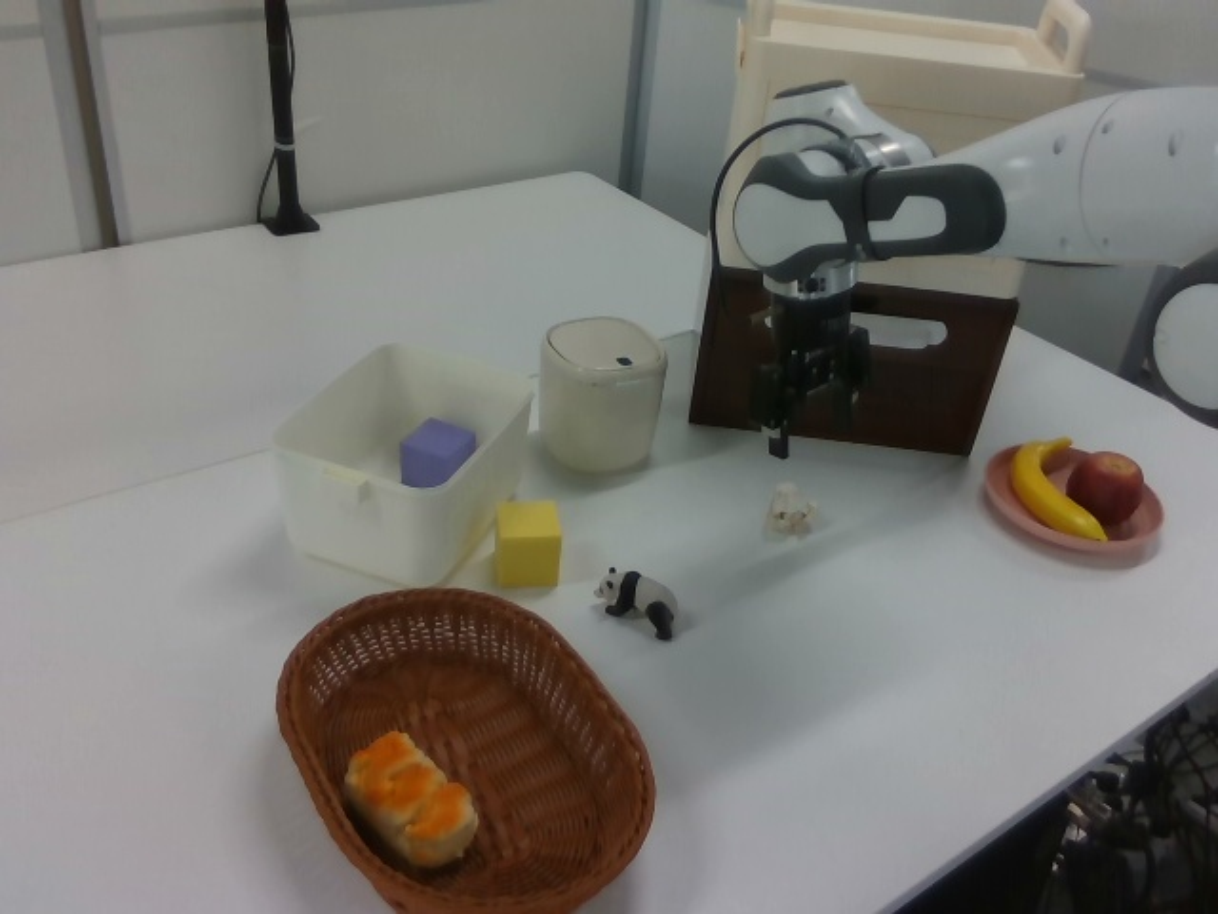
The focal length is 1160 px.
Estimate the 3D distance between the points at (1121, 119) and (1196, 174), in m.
0.068
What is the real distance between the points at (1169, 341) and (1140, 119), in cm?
15.6
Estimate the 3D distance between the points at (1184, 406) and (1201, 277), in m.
0.072
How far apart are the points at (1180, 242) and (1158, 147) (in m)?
0.058
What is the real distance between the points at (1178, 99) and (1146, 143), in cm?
3.3
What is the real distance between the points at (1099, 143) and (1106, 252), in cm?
6.9
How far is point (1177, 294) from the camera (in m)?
0.627
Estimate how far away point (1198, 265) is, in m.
0.626
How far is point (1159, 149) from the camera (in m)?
0.677
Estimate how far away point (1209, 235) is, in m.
0.673
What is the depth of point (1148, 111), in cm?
69.5
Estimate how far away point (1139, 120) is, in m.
0.695
